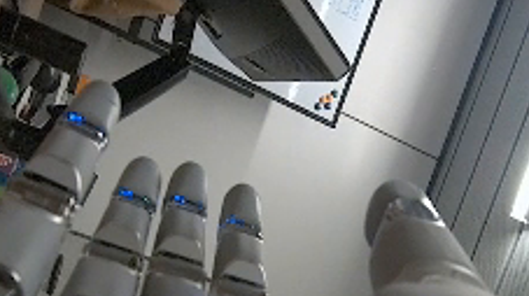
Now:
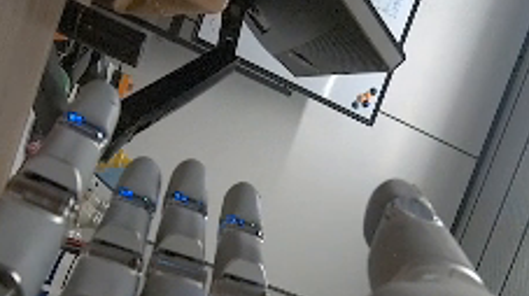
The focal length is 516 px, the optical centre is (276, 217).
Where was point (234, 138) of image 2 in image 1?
[197, 141]
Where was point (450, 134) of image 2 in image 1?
[412, 136]
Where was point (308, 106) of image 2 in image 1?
[272, 108]
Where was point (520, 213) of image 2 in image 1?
[477, 213]
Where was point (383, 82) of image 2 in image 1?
[343, 85]
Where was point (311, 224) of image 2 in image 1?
[274, 225]
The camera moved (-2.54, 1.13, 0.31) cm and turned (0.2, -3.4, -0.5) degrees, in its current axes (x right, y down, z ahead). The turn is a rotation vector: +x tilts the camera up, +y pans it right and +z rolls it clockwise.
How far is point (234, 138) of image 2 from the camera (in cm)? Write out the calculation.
In image 1: (197, 141)
Lens distortion: small, but non-square pixels can throw off triangulation
Estimated depth: about 219.0 cm
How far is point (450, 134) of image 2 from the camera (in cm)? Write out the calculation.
In image 1: (412, 136)
Lens distortion: small, but non-square pixels can throw off triangulation
Estimated depth: about 239.9 cm
